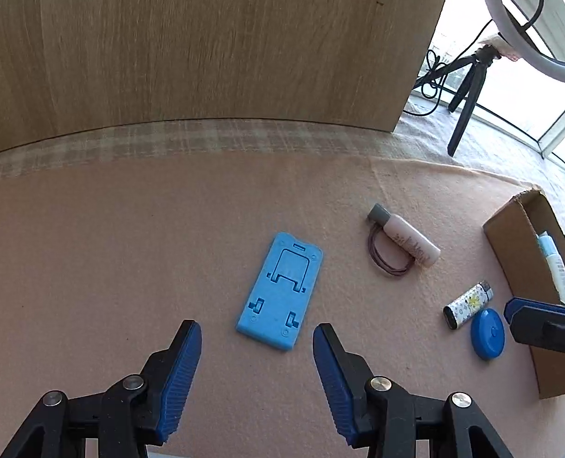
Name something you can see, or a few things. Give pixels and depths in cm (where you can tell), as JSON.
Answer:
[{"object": "flat blue plastic stand", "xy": [281, 291], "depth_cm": 17.8}, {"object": "ring light", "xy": [553, 6]}, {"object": "tall wooden board", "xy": [172, 30], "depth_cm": 17.7}, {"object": "black tripod", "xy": [464, 94]}, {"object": "checked cloth", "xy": [181, 141], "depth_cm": 23.3}, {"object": "pale tube", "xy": [406, 241], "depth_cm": 22.2}]

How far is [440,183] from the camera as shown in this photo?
30.9cm

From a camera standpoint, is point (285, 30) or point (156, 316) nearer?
point (156, 316)

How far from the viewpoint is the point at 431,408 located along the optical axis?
6.6 cm

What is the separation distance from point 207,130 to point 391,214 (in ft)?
0.590

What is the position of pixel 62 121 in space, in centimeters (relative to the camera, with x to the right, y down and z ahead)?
(-20.0, -10.7, 19.3)

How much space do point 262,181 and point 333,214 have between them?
2.50 inches

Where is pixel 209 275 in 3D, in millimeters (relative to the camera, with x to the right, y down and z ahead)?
(-47, 30, 177)

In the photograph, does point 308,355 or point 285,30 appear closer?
point 308,355

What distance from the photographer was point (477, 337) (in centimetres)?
20.1

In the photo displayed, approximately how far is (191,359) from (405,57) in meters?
0.332

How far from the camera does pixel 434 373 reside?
0.182m

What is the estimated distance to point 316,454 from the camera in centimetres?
13.4

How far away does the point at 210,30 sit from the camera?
0.188 meters

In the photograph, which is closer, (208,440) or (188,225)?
(208,440)

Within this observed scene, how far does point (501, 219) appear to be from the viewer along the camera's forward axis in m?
0.265

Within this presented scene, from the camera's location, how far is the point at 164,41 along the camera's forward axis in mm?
181

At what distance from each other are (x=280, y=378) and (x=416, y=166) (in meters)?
0.275
